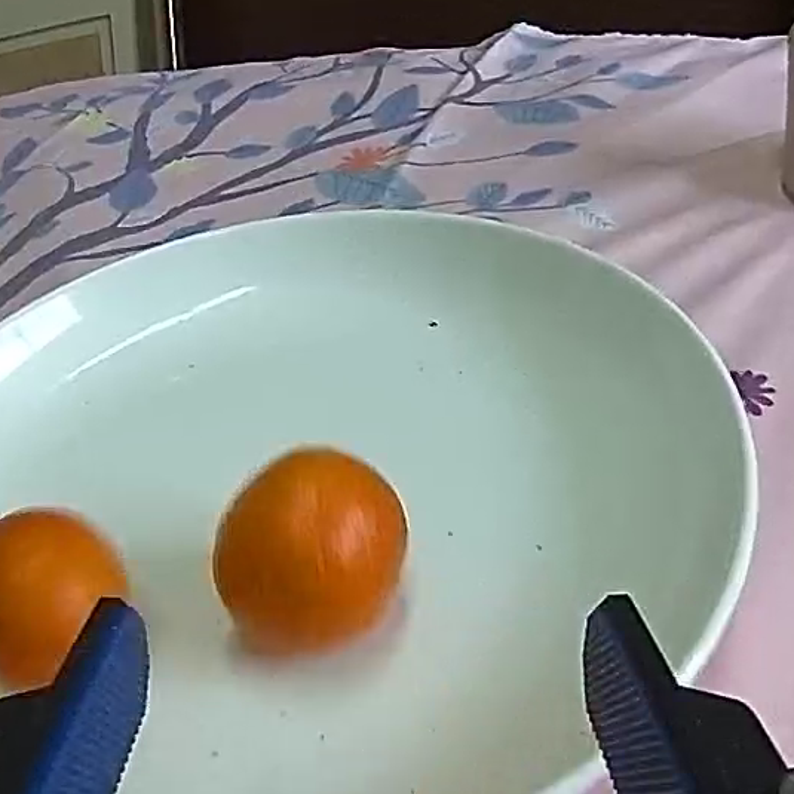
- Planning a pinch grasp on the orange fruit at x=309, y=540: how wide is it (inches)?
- The breadth of the orange fruit at x=309, y=540 is about 1.8 inches.
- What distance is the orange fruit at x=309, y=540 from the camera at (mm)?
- From the lens, the orange fruit at x=309, y=540 is about 199 millimeters away.
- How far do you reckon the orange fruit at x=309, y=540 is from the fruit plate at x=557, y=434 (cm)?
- The actual distance between the orange fruit at x=309, y=540 and the fruit plate at x=557, y=434 is close to 9.6 centimeters.
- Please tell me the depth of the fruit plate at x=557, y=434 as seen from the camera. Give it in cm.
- The distance between the lens and the fruit plate at x=557, y=434 is 26.4 centimeters.
